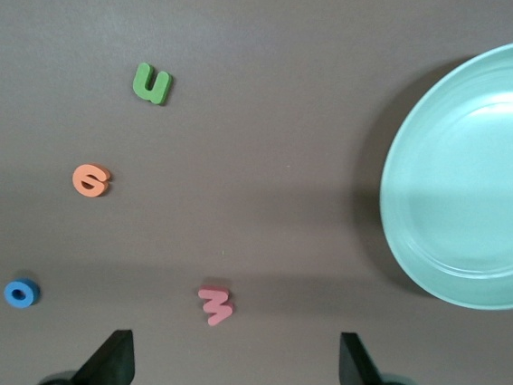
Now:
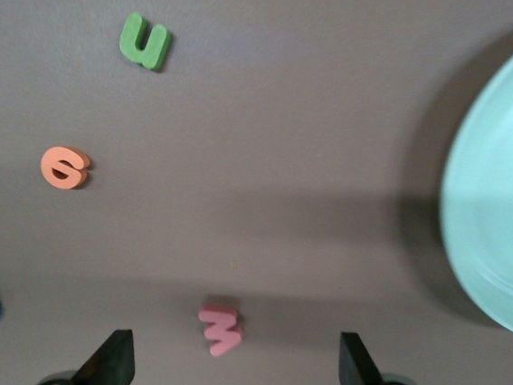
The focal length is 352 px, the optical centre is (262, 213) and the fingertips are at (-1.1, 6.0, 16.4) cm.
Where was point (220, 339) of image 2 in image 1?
[215, 312]
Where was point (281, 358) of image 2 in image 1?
[265, 325]
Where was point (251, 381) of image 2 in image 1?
[241, 345]
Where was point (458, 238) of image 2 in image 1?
[394, 226]
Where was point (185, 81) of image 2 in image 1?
[184, 112]
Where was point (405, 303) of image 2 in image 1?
[359, 278]
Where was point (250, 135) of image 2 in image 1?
[234, 151]
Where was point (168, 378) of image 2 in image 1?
[175, 345]
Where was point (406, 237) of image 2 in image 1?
[358, 226]
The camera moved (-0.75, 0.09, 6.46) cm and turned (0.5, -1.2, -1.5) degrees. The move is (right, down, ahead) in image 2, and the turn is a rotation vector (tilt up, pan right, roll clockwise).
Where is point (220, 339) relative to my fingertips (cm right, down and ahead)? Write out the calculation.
Match in image 1: (215, 312)
Lens distortion: small
With the camera's turn undone = (215, 312) rotated by (-0.5, 1.2, 1.5) degrees = (220, 314)
Disparity in y = 314 - 339 = -25 px
Pixels from centre = 314 - 213 = 101 px
Depth = (focal length * move down - pixels from centre * move ahead) / disparity = (352 * 0.09 - 101 * 6.46) / (-25) = (31.68 - 652.46) / (-25) = -620.78 / (-25) = 24.8 cm
Right of the camera = (x - centre x) * depth / focal length = (220 - 262) * 24.8 / 352 = -3.0 cm
Down from the camera = (y - centre y) * depth / focal length = (339 - 213) * 24.8 / 352 = 8.9 cm
Offset = (right, down, depth) - fingertips = (-3.0, 8.9, 24.8) - (-1.1, 6.0, 16.4) = (-1.9, 2.9, 8.4) cm
Between the fingers? no
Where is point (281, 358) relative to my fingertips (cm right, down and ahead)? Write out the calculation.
Match in image 1: (265, 325)
Lens distortion: small
With the camera's turn undone = (265, 325) rotated by (-0.5, 1.2, 1.5) degrees = (269, 329)
Disparity in y = 329 - 358 = -29 px
Pixels from centre = 329 - 213 = 116 px
Depth = (focal length * move down - pixels from centre * move ahead) / disparity = (352 * 0.09 - 116 * 6.46) / (-29) = (31.68 - 749.36) / (-29) = -717.68 / (-29) = 24.7 cm
Right of the camera = (x - centre x) * depth / focal length = (281 - 262) * 24.7 / 352 = 1.3 cm
Down from the camera = (y - centre y) * depth / focal length = (358 - 213) * 24.7 / 352 = 10.2 cm
Offset = (right, down, depth) - fingertips = (1.3, 10.2, 24.7) - (-1.1, 6.0, 16.4) = (2.4, 4.2, 8.3) cm
Between the fingers? no
